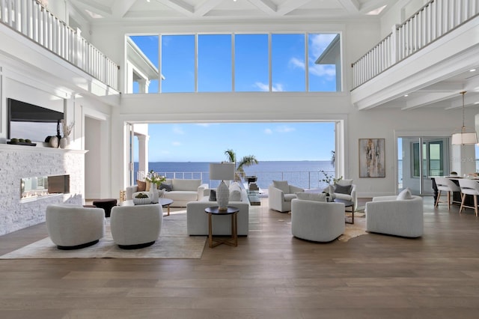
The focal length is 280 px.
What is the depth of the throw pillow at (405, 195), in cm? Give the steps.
Edges: (397, 196), (412, 196)
Real size ≈ 25.2 cm
Size in the image = 412 - 397 = 15 px
Depth = focal length · real size / size in the image = 280 · 25.2 / 15 = 470.4 cm
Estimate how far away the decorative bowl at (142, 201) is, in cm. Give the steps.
Edges: (132, 201), (150, 201)
Real size ≈ 30.0 cm
Size in the image = 150 - 132 = 18 px
Depth = focal length · real size / size in the image = 280 · 30.0 / 18 = 466.7 cm
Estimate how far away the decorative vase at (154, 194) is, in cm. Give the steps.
Edges: (152, 183), (155, 203)
Real size ≈ 39.3 cm
Size in the image = √((155 - 152)² + (203 - 183)²) = 20 px
Depth = focal length · real size / size in the image = 280 · 39.3 / 20 = 550.2 cm
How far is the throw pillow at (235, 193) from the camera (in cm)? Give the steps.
Edges: (235, 182), (235, 201)
Real size ≈ 33.1 cm
Size in the image = 201 - 182 = 19 px
Depth = focal length · real size / size in the image = 280 · 33.1 / 19 = 487.8 cm
